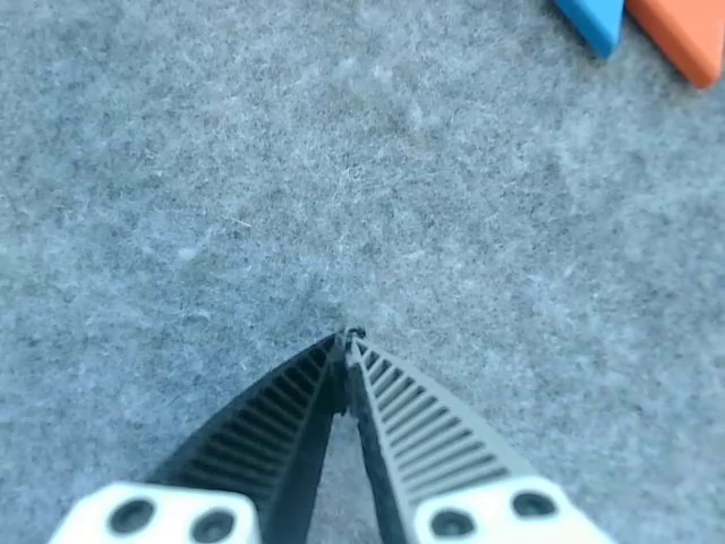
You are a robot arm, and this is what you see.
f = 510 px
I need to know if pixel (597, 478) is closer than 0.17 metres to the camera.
Yes.
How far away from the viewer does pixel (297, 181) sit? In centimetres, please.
Somewhere near 13.5 centimetres.
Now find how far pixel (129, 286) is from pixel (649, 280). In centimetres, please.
It comes to 13.2 centimetres.
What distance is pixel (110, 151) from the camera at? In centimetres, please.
I'd say 14.0 centimetres.
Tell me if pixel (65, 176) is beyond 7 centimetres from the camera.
Yes.
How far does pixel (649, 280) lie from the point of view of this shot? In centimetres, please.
Estimated at 12.5 centimetres.
